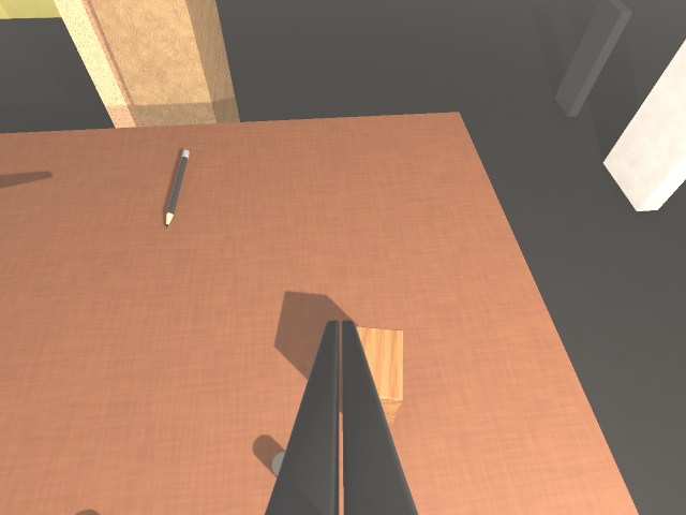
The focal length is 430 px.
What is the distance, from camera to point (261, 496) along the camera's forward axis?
310mm

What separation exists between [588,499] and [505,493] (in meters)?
0.061

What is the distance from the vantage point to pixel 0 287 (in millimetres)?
409

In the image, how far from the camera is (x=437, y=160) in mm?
532

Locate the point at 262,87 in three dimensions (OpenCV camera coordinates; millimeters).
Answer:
(-414, -870, 2182)

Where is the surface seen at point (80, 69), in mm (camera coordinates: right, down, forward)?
(-1378, -989, 2241)

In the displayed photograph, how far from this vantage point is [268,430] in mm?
337

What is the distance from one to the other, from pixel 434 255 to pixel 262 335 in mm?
192

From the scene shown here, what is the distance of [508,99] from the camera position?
7.129ft

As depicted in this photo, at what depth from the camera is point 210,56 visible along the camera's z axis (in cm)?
135.9

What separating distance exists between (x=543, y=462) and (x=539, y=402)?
4.7 centimetres

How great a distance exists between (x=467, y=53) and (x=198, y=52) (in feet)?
5.814

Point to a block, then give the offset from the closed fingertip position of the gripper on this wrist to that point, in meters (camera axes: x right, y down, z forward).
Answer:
(385,365), offset (0.032, 0.056, 0.168)

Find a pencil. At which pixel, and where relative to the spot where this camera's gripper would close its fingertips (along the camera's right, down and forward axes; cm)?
[177,187], offset (-18.7, -10.2, 34.0)

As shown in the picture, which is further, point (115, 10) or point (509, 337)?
point (115, 10)

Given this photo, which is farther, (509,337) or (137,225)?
(137,225)

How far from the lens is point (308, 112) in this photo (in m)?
2.068

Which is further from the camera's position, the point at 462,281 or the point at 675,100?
the point at 675,100

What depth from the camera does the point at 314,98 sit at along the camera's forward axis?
2138mm
